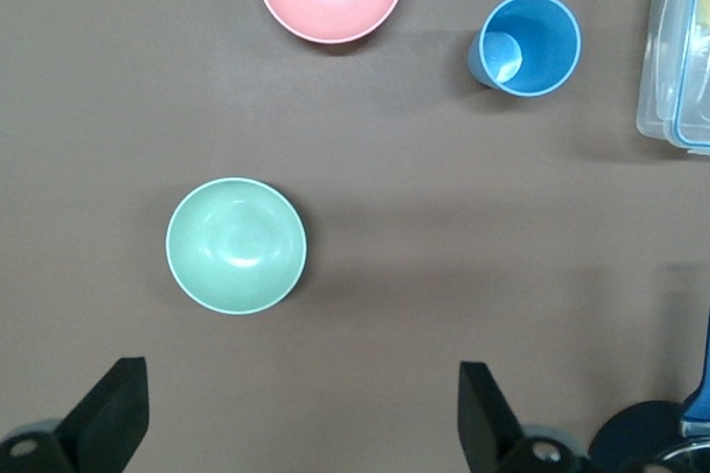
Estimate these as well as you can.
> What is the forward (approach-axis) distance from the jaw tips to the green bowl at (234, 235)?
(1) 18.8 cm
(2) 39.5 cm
2
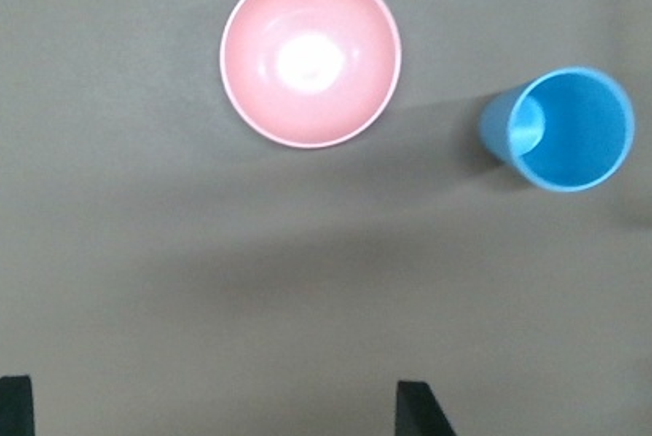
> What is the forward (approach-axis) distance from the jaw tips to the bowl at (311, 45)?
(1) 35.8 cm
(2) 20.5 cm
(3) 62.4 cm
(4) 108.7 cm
1
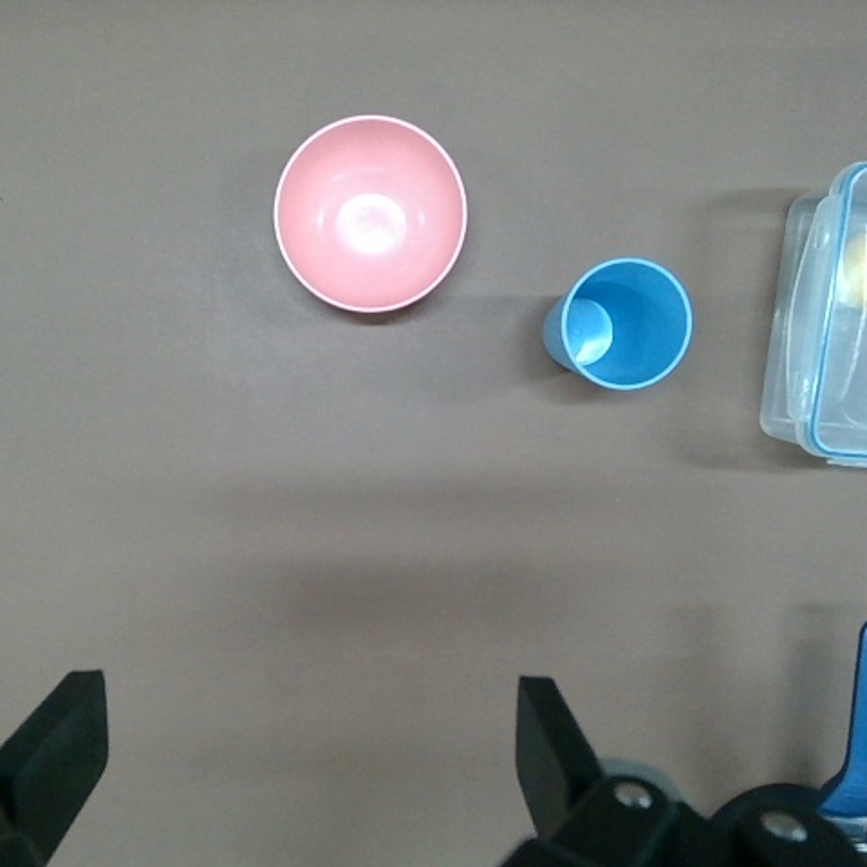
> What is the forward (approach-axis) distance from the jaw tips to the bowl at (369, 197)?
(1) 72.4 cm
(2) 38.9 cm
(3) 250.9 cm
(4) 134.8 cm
2
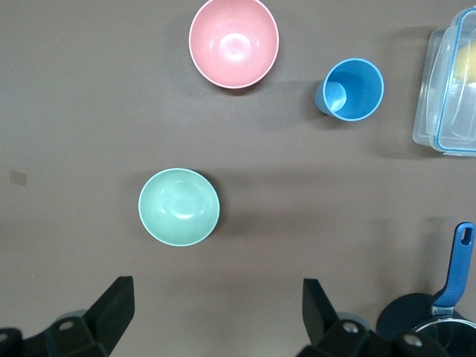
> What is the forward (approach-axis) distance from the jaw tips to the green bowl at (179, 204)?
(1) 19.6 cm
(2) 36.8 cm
2
